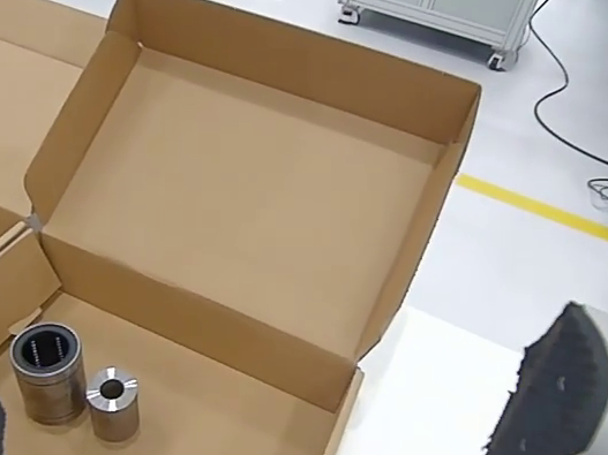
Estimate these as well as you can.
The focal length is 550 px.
What's the biggest dimension of the dark steel cylinder at (47, 372)? (in centimetres) Format: JSON
Answer:
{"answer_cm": 8.3}
what is distance of the dark steel cylinder at (47, 372) to the camera
(in centimetres) Format: JSON
Answer:
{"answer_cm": 39.5}
Do you know how wide the dark steel cylinder at (47, 372) is? (in centimetres) Format: JSON
Answer:
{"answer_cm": 4.6}
How far from the camera would you say the small bushing at (112, 406) is? (in centimetres) Format: JSON
Answer:
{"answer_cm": 40.8}
